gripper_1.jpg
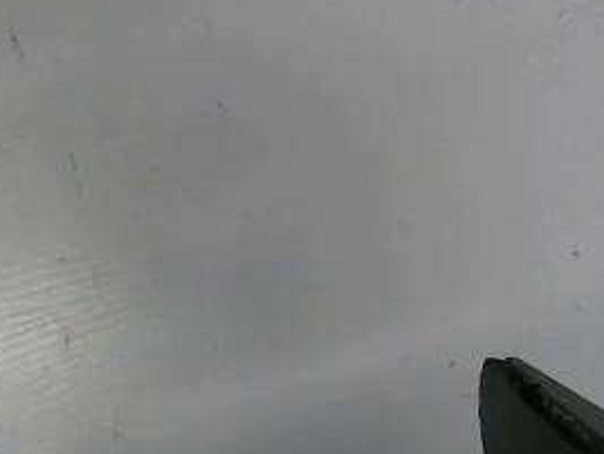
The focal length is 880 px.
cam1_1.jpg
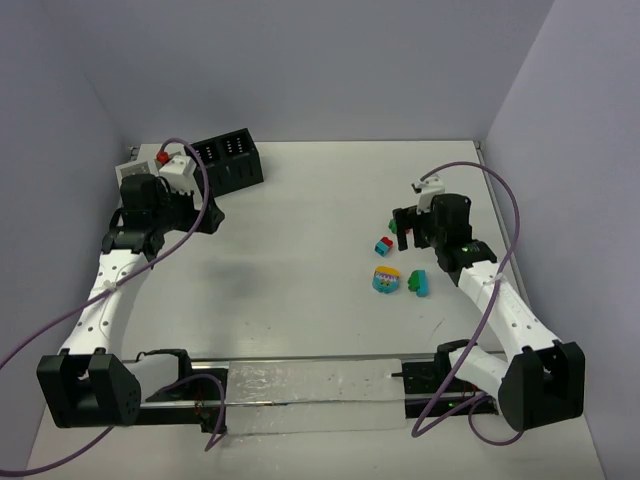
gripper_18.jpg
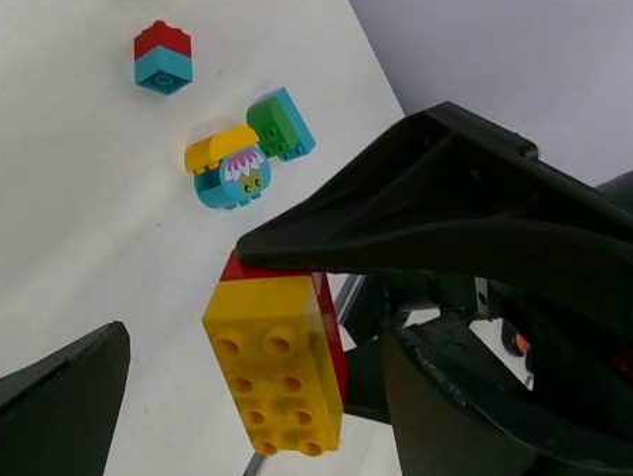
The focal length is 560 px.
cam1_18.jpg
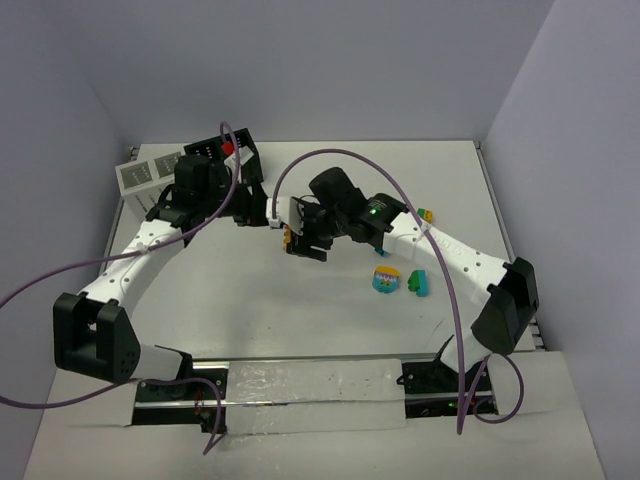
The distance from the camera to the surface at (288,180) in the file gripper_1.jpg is 363 millimeters.
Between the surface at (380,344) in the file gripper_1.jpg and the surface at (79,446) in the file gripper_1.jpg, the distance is 125 millimeters.
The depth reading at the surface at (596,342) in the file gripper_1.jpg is 376 millimeters.
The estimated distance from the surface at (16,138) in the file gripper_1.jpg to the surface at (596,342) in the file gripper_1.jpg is 254 millimeters.
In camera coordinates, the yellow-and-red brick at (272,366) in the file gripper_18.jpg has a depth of 167 millimeters.
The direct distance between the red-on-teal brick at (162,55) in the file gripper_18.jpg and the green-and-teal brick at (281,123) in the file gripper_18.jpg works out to 132 millimeters.
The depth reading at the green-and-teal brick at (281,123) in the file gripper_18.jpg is 506 millimeters.
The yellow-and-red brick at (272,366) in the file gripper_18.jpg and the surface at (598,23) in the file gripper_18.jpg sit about 667 millimeters from each other.
